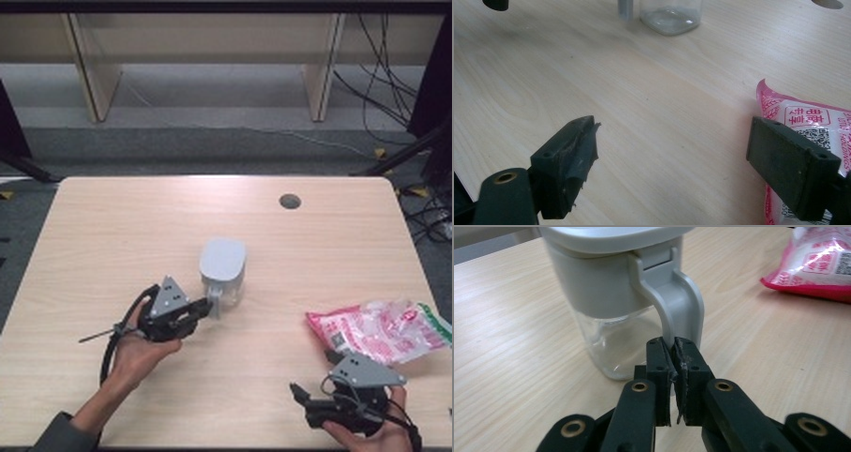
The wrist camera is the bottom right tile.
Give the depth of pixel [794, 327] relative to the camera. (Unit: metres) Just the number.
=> 0.20
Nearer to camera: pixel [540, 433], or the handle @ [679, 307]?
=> handle @ [679, 307]
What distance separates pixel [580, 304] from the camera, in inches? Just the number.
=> 4
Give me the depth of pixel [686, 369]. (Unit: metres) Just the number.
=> 0.08
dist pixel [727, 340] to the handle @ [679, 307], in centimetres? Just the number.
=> 11
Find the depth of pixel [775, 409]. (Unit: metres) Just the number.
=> 0.14
